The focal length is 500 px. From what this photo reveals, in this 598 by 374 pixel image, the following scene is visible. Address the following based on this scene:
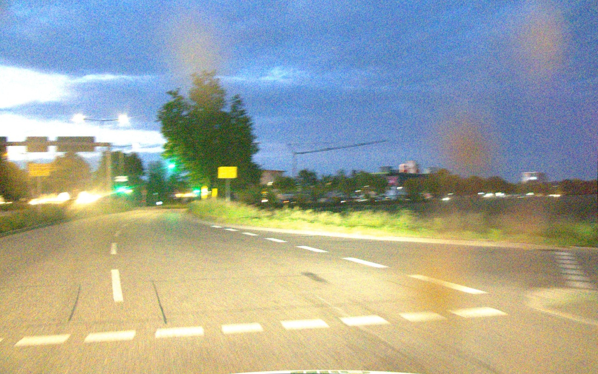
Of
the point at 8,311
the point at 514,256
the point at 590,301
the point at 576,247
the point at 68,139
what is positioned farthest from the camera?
the point at 68,139

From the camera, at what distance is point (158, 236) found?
18344 millimetres

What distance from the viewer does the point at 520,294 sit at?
6980 mm

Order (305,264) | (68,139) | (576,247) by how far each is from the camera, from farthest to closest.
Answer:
(68,139), (576,247), (305,264)

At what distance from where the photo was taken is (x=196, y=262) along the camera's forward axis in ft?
36.3

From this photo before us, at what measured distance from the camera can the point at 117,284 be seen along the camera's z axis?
8.62 m

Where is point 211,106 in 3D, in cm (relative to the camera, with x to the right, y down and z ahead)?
(-723, -577, 3943)

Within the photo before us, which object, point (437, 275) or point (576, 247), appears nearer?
point (437, 275)

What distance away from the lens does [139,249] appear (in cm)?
1391

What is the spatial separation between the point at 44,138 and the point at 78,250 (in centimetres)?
4690

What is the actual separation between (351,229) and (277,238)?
258cm

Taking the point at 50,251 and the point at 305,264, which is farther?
the point at 50,251

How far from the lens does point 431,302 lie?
21.8ft

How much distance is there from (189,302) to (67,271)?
14.1 ft

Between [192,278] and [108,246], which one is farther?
[108,246]

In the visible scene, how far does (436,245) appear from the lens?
13818 mm

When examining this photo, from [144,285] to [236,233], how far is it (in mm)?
11205

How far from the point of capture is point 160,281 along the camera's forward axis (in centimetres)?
876

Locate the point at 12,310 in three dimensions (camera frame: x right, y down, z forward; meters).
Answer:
(-3.93, 1.63, 6.79)

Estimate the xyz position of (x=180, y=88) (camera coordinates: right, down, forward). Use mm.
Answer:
(-10528, -7707, 42900)

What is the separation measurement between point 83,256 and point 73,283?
4.23 meters

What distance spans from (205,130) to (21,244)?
78.6ft

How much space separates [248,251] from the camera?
510 inches
